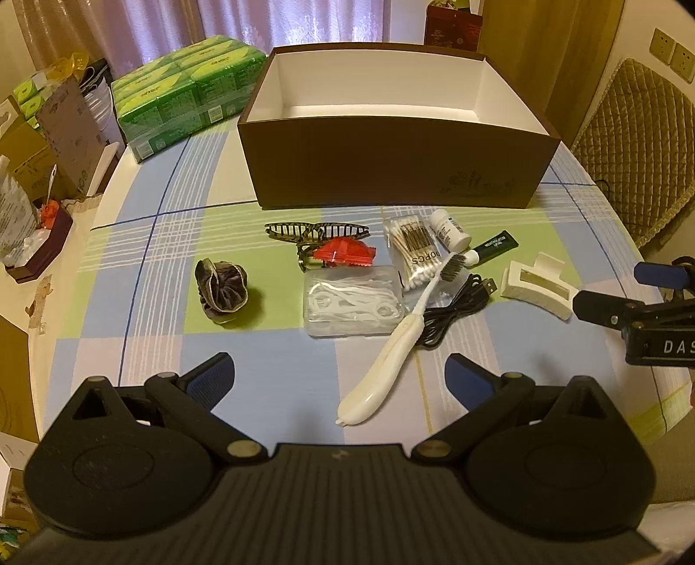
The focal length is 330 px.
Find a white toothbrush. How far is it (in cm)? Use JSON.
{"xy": [391, 348], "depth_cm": 24.6}
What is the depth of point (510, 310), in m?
0.278
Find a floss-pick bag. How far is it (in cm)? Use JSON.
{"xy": [354, 304], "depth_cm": 27.4}
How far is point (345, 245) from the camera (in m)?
0.284
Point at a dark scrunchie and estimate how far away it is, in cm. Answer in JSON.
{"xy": [222, 290], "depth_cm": 26.4}
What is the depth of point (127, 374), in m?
0.235
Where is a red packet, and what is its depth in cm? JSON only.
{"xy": [345, 252], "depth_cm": 28.1}
